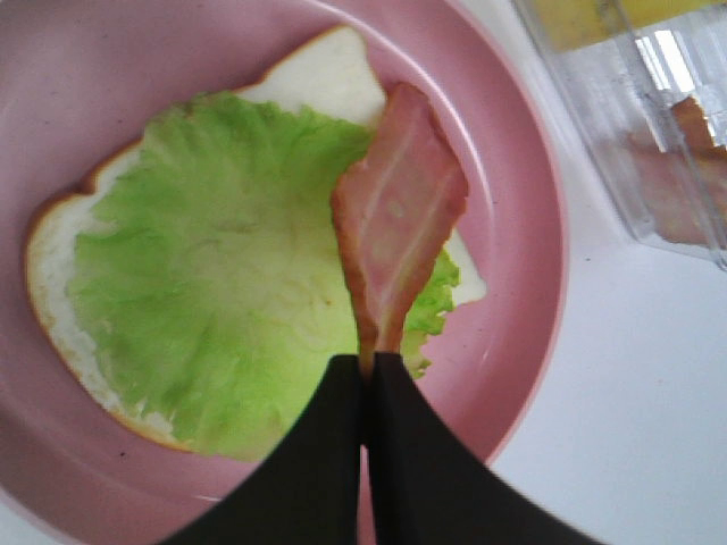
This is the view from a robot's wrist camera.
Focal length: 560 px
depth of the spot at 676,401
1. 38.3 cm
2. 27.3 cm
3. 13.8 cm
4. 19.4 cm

2

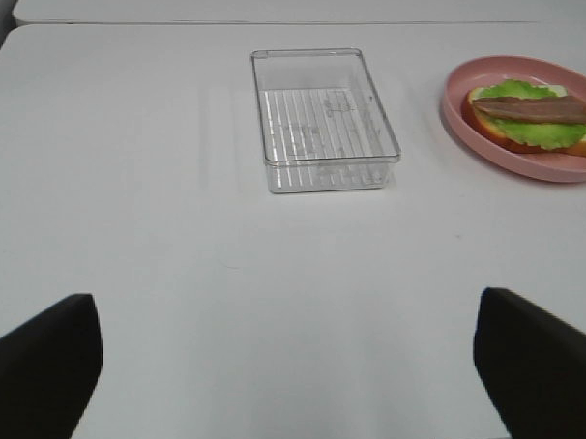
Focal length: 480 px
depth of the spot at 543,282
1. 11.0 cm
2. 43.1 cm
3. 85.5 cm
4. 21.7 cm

2

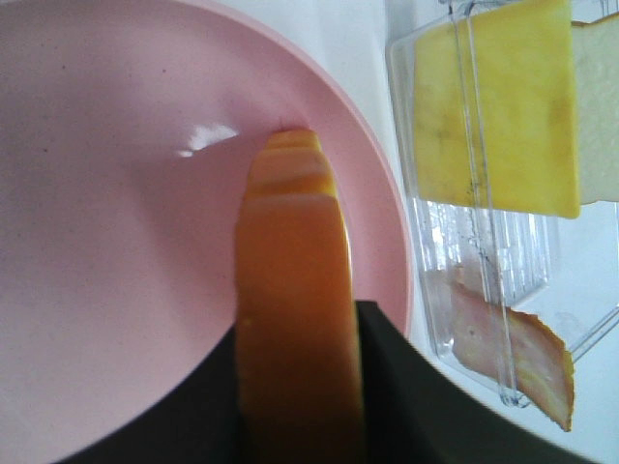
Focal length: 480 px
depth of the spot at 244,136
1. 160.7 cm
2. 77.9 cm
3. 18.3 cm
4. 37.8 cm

3

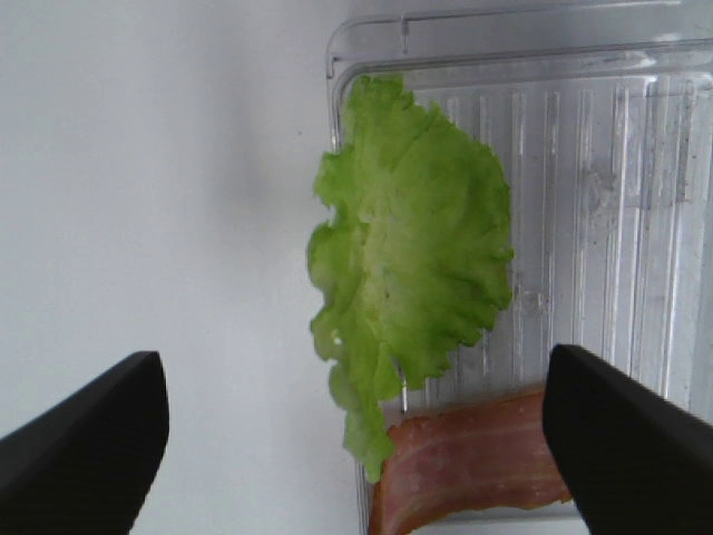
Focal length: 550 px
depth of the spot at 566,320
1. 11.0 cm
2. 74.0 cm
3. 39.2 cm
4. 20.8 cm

4

